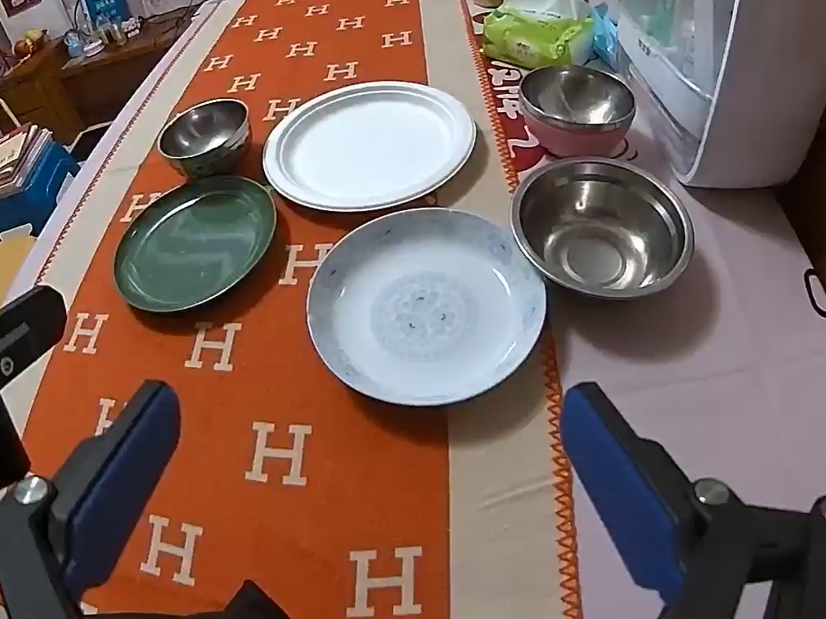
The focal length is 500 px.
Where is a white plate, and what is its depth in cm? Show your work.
Position in the image: (370, 145)
Endpoints: (263, 162), (476, 132)
Span in pixels = √((476 - 263)² + (162 - 132)²) = 215 px
True span ≈ 22.5 cm
Distance = focal length × true span / span in pixels = 500 × 22.5 / 215 = 52.3 cm
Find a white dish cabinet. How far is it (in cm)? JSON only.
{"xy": [736, 34], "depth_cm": 28.3}
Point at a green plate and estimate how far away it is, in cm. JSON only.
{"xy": [196, 244], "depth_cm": 47.3}
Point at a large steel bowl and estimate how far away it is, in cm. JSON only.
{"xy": [603, 226], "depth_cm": 40.6}
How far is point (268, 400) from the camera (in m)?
0.35
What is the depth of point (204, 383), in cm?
37.2
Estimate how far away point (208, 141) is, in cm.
55.4
